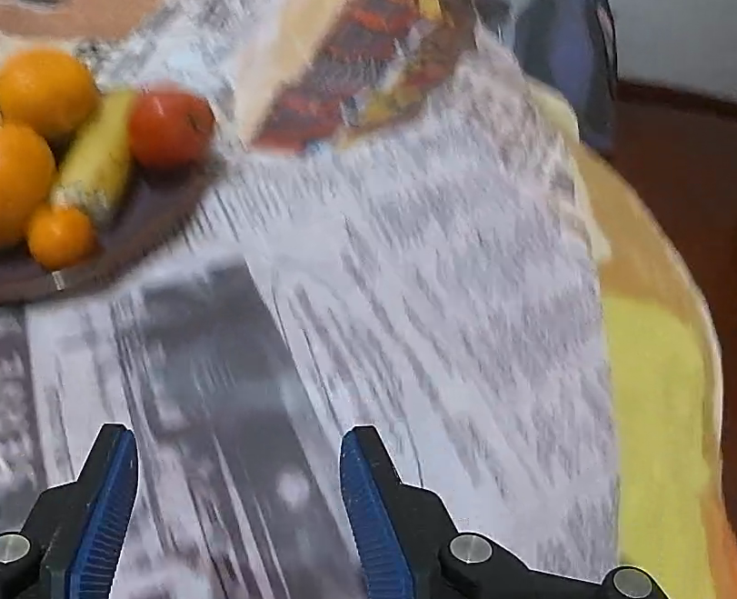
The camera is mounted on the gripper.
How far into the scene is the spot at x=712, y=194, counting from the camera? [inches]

55.5 in.

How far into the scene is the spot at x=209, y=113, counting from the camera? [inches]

11.1 in.

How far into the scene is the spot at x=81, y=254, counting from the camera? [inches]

9.5 in.

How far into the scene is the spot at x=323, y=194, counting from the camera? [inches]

11.9 in.

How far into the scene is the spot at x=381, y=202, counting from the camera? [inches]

11.9 in.

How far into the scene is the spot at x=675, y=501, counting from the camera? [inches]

9.2 in.

